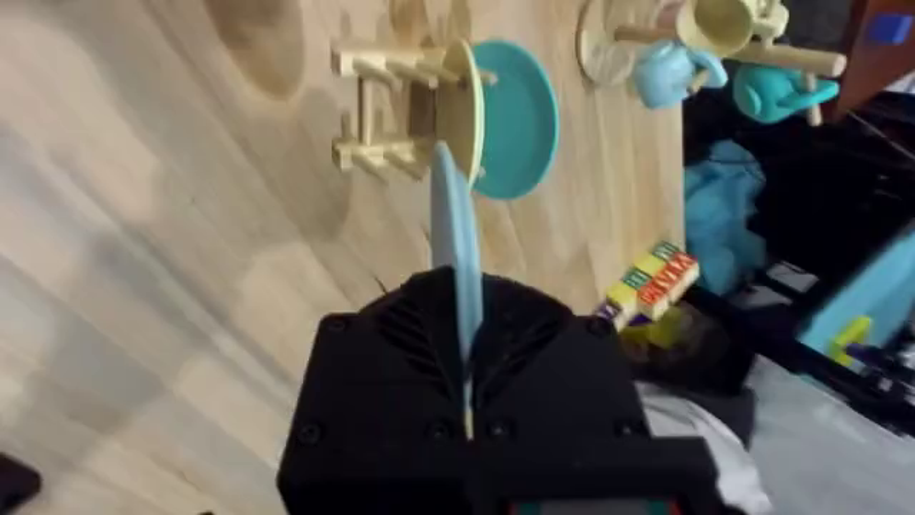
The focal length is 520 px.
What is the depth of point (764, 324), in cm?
136.3
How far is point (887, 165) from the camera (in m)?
1.95
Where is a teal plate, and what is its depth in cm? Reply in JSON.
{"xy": [522, 108], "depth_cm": 36.5}
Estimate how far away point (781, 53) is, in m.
0.38
